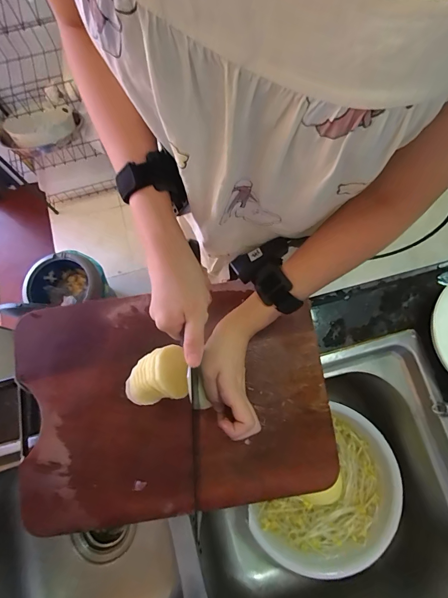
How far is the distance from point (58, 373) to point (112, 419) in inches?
3.62

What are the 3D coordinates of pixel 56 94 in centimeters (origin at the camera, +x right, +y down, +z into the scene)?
(-48.0, -58.4, 95.2)

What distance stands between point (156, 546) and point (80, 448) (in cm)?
28.6

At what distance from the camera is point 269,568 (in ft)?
1.841

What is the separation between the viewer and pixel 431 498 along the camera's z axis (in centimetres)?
49.1

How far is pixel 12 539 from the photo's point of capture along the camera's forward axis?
1.765 ft

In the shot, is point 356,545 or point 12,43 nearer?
point 356,545

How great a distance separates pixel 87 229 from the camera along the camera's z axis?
1.398 metres

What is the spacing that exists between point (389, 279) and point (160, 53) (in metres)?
0.435

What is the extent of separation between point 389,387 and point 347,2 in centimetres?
50.3

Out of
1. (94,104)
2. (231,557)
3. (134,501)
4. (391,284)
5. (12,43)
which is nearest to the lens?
(94,104)

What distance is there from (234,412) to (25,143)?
3.759ft

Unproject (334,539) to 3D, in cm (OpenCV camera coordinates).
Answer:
(17.4, 37.8, 53.7)

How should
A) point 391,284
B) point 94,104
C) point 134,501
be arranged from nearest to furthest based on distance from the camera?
point 94,104 < point 134,501 < point 391,284

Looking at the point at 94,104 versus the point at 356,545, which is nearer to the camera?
the point at 94,104

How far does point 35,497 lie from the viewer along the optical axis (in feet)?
1.351

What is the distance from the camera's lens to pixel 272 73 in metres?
0.182

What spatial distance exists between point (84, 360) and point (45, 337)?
6.4cm

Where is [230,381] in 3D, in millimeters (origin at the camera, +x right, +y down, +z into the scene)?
(7, 88, 361)

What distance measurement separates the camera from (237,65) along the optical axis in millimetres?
182

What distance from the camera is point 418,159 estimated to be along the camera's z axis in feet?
0.852

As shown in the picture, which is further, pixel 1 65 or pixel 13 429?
pixel 1 65

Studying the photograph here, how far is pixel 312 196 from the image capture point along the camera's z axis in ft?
0.851
